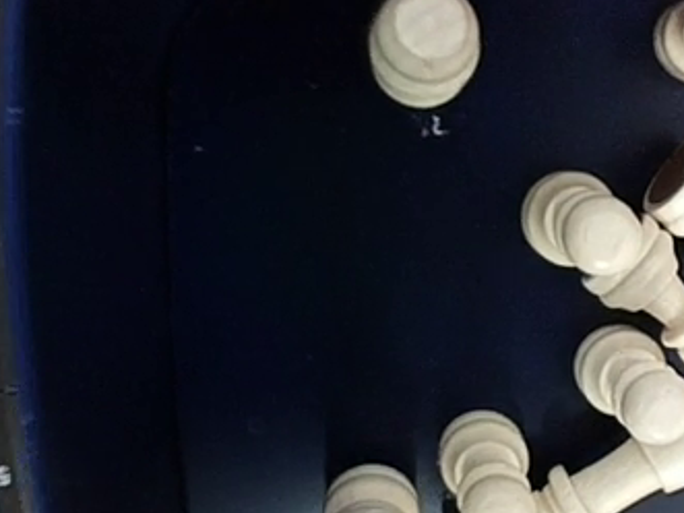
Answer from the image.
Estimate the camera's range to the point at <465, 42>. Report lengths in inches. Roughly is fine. About 3 in from the camera.
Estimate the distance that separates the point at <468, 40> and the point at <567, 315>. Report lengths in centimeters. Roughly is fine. ~6 cm
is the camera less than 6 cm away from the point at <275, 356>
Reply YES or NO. NO.
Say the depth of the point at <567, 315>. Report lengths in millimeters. 119 mm from the camera.
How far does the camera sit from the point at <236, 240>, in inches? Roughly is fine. 5 in or so.
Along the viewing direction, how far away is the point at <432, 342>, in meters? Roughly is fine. About 0.12 m from the camera.
